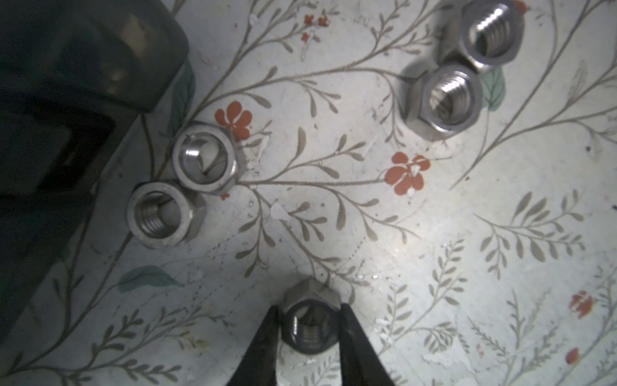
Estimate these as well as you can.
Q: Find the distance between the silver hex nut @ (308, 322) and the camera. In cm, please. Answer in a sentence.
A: The depth of the silver hex nut @ (308, 322) is 9.8 cm.
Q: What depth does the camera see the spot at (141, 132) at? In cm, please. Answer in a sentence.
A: The spot at (141, 132) sits 8.8 cm from the camera.
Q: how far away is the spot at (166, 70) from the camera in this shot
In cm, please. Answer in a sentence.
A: The camera's distance to the spot at (166, 70) comes out to 7.6 cm.
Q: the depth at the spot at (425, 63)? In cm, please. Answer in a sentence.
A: The camera's distance to the spot at (425, 63) comes out to 9.0 cm.
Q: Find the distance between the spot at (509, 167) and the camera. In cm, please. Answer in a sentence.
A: By my estimate, the spot at (509, 167) is 9.5 cm from the camera.
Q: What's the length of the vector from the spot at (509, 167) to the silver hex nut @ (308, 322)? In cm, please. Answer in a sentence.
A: From the spot at (509, 167) to the silver hex nut @ (308, 322) it is 11.0 cm.
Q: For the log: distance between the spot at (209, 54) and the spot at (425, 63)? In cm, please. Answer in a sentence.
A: A string stretched from the spot at (209, 54) to the spot at (425, 63) would measure 8.8 cm.
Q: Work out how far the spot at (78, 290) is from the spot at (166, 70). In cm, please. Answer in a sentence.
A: The direct distance between the spot at (78, 290) and the spot at (166, 70) works out to 9.5 cm.
